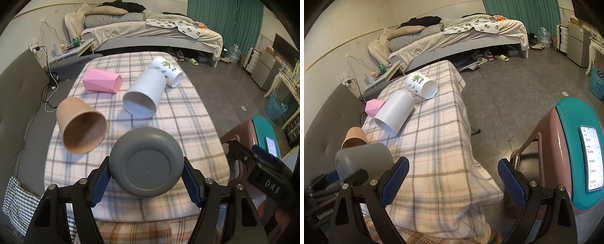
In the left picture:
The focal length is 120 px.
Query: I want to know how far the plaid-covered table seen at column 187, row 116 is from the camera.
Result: 10 inches
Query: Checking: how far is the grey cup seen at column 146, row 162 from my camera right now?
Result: 4 inches
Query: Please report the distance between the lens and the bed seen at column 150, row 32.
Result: 41 inches
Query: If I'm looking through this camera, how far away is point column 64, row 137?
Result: 7 inches
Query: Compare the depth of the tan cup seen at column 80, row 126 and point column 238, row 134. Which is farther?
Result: point column 238, row 134
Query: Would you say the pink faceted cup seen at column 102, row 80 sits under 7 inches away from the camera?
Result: no
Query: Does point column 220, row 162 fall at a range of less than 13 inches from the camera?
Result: yes
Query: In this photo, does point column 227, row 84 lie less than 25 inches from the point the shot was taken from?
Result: no
